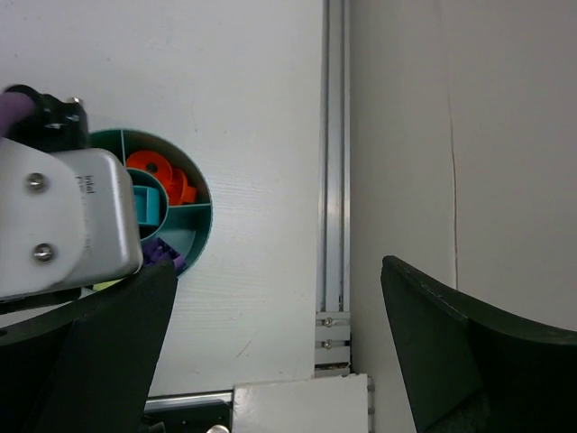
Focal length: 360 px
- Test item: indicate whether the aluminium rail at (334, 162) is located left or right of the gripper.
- right
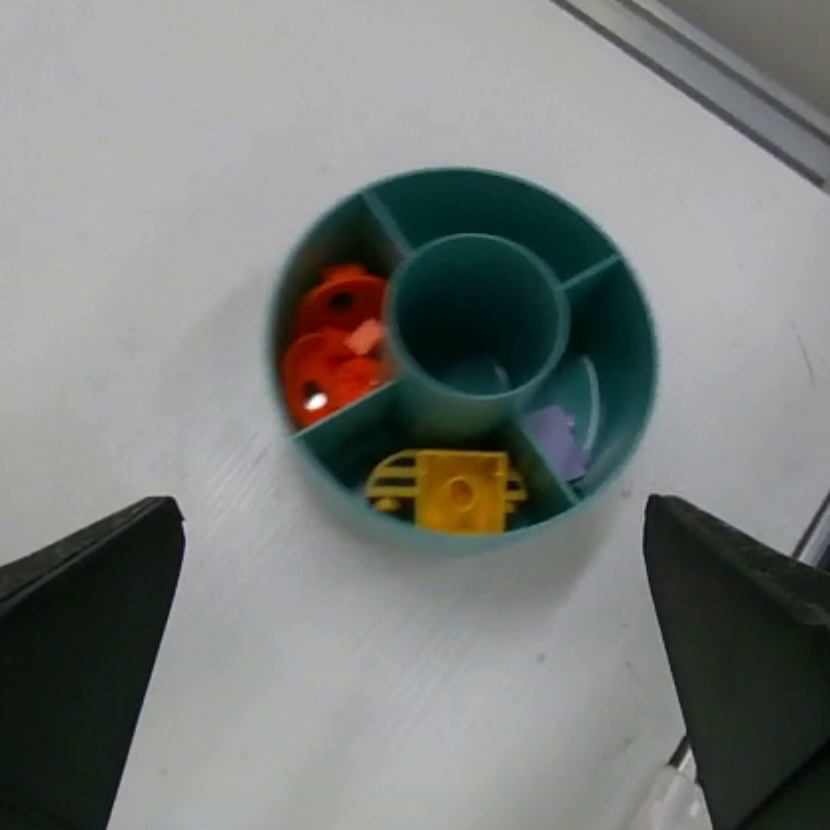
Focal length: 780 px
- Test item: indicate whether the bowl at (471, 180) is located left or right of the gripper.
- right
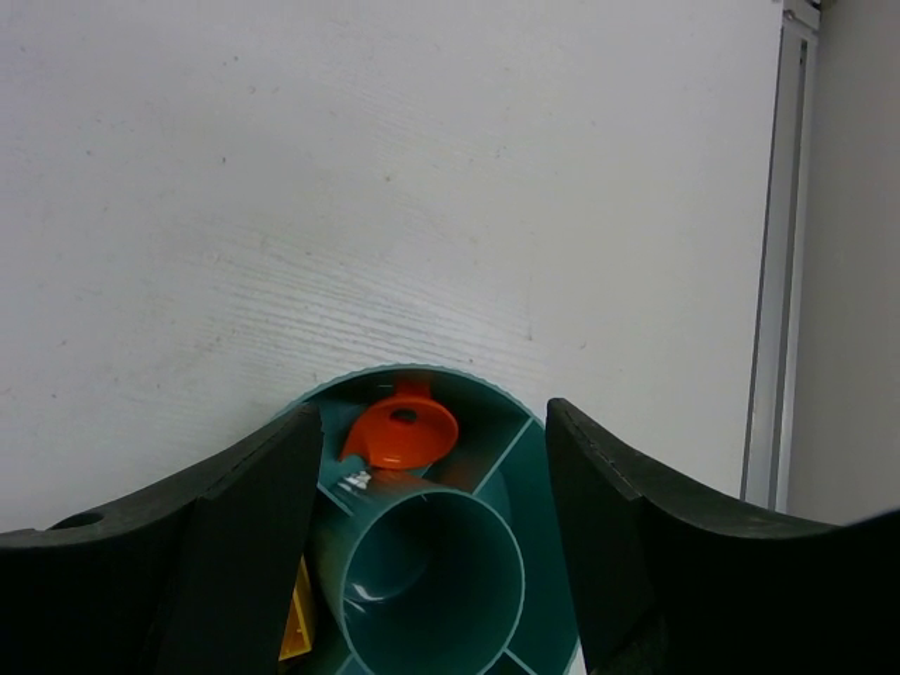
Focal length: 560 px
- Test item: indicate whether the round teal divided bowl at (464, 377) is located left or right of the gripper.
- right
